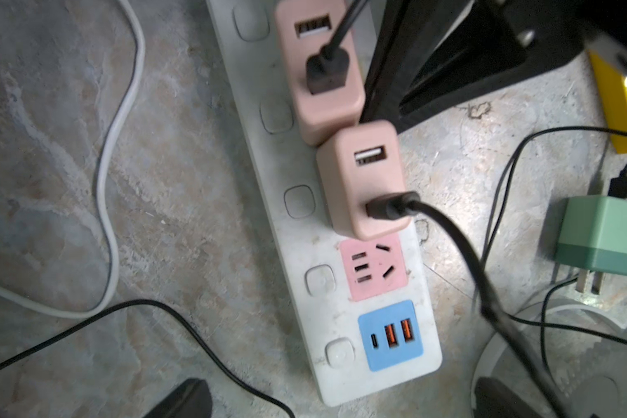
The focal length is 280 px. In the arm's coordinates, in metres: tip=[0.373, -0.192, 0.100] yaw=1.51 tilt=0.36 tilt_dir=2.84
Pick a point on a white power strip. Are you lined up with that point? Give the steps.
White power strip: at (352, 330)
Spot straight below the gripper: (332, 317)
Offset right in the picture ≈ 0.012 m
Offset up in the picture ≈ -0.008 m
Picture right, in the arm's axes = (cos(yaw), sin(yaw)) = (cos(1.51), sin(1.51)) = (0.061, 0.998)
Picture up, in the arm's axes = (-sin(yaw), cos(yaw)) = (-0.998, 0.061)
Move = offset right × picture right + offset up × picture up = 0.012 × (0.061, 0.998) + (-0.008) × (-0.998, 0.061) = (0.009, 0.011) m
Target = tip + move = (0.373, -0.192) + (0.009, 0.011) = (0.382, -0.181) m
Length of the move = √(0.009² + 0.011²) = 0.014 m
Lined up (within 0.02 m)? 0.014 < 0.02, so yes
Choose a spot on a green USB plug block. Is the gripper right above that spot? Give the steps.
Green USB plug block: at (603, 229)
Spot straight below the gripper: (332, 317)
Offset right in the picture ≈ 0.176 m
Offset up in the picture ≈ 0.042 m
Picture right, in the arm's axes = (cos(yaw), sin(yaw)) = (cos(1.51), sin(1.51)) = (0.061, 0.998)
Picture up, in the arm's axes = (-sin(yaw), cos(yaw)) = (-0.998, 0.061)
Move = offset right × picture right + offset up × picture up = 0.176 × (0.061, 0.998) + 0.042 × (-0.998, 0.061) = (-0.031, 0.178) m
Target = tip + move = (0.373, -0.192) + (-0.031, 0.178) = (0.342, -0.014) m
Length of the move = √((-0.031)² + 0.178²) = 0.181 m
Lined up (within 0.02 m)? 0.181 ≥ 0.02, so no
